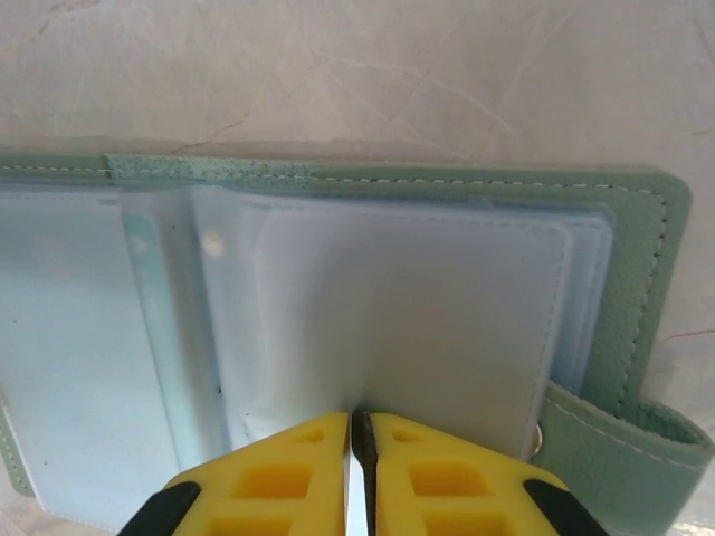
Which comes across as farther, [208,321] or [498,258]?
[208,321]

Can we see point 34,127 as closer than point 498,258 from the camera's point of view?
No

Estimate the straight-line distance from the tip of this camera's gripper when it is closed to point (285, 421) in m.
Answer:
0.02

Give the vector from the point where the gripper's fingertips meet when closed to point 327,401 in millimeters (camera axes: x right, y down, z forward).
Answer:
(-6, -8, -3)

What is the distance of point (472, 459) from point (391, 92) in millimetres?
60

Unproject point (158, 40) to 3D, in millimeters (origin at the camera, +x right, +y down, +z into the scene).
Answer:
(-35, -41, 78)

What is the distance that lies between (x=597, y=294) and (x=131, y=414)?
0.335 ft

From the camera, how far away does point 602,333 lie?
74 millimetres

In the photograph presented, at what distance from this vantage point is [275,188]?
0.08 metres

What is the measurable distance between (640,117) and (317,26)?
0.170ft

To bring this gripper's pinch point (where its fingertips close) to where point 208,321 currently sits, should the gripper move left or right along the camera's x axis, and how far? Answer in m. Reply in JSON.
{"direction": "left", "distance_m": 0.031}

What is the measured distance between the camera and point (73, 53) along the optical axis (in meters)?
0.08

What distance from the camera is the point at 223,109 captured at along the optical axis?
0.264ft

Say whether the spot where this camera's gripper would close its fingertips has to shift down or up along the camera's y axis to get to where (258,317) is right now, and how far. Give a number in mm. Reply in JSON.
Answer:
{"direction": "up", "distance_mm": 26}

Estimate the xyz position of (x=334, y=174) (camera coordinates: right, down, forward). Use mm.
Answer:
(-3, -17, 78)

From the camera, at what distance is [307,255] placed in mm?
79

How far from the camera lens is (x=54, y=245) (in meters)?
0.09

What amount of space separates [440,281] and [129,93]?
6.9 centimetres

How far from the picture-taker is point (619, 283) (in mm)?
71

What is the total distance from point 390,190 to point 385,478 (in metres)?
0.05

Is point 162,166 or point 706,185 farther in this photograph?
point 162,166

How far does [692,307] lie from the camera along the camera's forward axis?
0.240 ft

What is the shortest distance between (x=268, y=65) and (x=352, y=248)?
0.04 metres

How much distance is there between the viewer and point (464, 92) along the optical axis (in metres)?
0.07

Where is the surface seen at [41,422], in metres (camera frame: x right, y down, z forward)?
(-0.080, 0.039, 0.112)
